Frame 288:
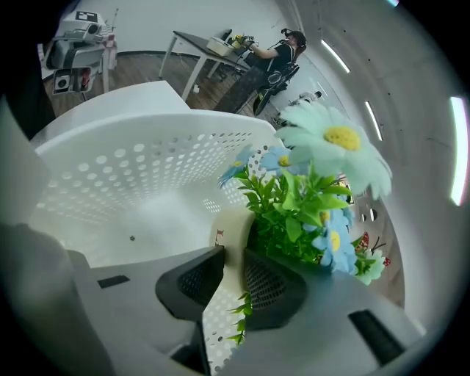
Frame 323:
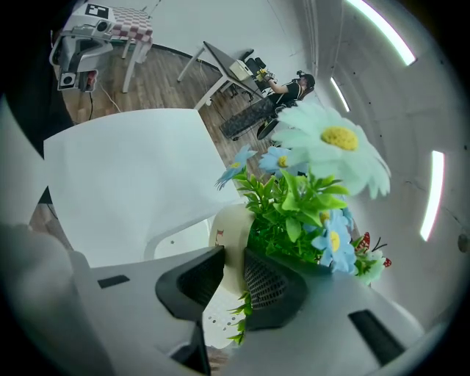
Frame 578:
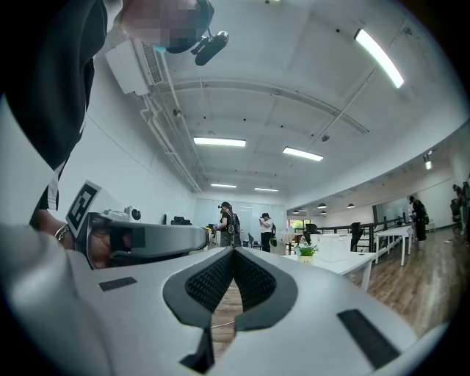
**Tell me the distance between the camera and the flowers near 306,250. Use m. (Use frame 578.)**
0.61 m

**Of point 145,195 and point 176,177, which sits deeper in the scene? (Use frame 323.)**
point 176,177

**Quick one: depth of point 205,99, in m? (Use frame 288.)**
1.47 m

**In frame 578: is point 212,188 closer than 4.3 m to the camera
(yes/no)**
no

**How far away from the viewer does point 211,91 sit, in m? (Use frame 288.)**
1.62 m

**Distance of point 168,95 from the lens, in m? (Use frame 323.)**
1.08 m

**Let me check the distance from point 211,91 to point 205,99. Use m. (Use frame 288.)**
0.38 m

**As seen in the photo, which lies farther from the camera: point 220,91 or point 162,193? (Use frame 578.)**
point 162,193

